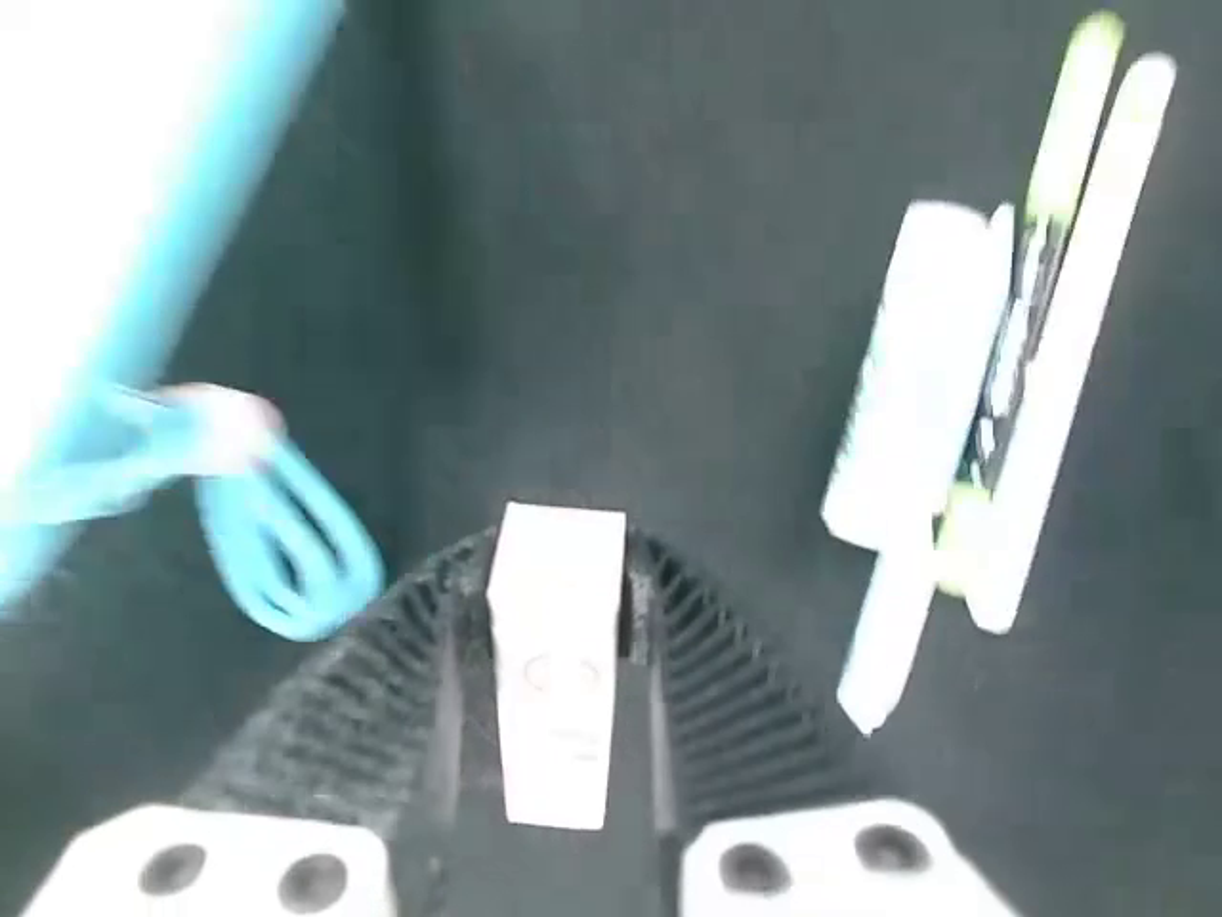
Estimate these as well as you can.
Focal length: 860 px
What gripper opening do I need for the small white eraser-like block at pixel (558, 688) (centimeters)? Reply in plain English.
The small white eraser-like block at pixel (558, 688) measures 1.8 centimeters across.

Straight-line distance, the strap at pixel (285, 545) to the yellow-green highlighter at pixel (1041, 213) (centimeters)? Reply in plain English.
Taking depth into account, the strap at pixel (285, 545) and the yellow-green highlighter at pixel (1041, 213) are 21.3 centimeters apart.

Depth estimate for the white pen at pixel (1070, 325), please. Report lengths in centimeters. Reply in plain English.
From the lens, the white pen at pixel (1070, 325) is about 22.6 centimeters away.

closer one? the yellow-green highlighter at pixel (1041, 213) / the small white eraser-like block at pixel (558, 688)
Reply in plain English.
Looking at the yellow-green highlighter at pixel (1041, 213) and the small white eraser-like block at pixel (558, 688), what sits nearer the lens is the small white eraser-like block.

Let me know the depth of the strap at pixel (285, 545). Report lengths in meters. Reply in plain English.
The strap at pixel (285, 545) is at a depth of 0.220 meters.

